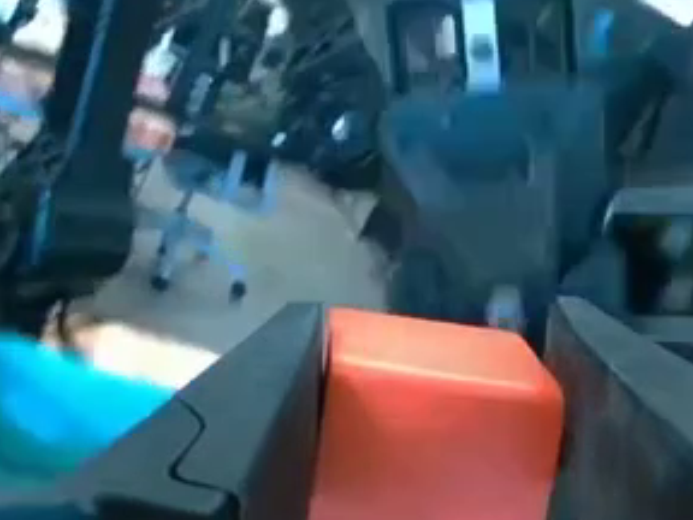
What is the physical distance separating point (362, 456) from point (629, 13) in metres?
0.230

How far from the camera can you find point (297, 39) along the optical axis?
14.06 inches

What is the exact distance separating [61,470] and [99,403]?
1.82 inches

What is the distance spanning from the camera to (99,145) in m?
0.463

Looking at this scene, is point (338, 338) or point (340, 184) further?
point (340, 184)

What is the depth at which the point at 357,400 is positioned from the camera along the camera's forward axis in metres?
0.095

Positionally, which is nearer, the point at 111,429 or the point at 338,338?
the point at 338,338

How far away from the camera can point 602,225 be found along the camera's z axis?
0.238 m

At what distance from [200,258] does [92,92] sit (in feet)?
9.363

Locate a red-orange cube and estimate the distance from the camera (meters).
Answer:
(422, 463), 0.096 meters

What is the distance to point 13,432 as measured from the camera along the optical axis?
1.485 ft

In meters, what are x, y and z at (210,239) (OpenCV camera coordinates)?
(-0.574, -0.092, 3.328)

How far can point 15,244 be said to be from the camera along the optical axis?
0.464 metres

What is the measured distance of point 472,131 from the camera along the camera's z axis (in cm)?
20.6

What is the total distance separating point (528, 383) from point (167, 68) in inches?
68.82

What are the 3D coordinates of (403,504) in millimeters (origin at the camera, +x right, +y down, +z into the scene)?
(7, 30, 98)

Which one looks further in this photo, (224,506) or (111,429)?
(111,429)

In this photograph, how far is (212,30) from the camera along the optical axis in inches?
62.63
